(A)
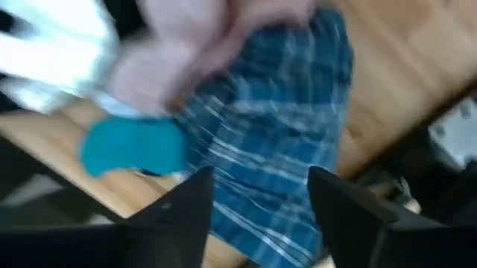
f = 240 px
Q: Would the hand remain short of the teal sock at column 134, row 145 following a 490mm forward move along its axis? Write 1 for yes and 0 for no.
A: 0
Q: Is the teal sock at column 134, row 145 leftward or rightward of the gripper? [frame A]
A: Left
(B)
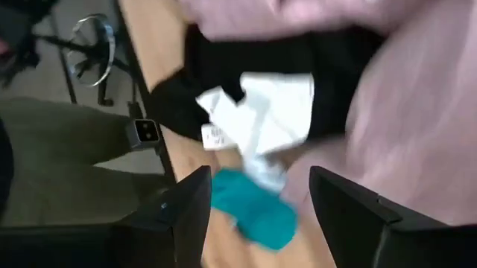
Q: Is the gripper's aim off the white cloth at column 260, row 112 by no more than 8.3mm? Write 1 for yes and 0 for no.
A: 0
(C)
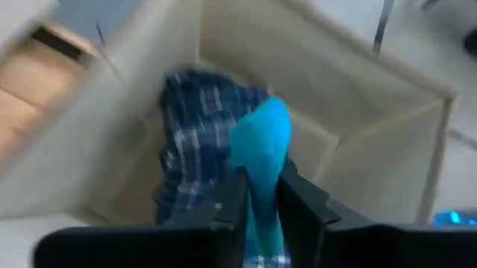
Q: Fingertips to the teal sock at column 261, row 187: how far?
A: ~11mm
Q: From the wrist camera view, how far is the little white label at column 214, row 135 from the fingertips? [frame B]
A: ~228mm
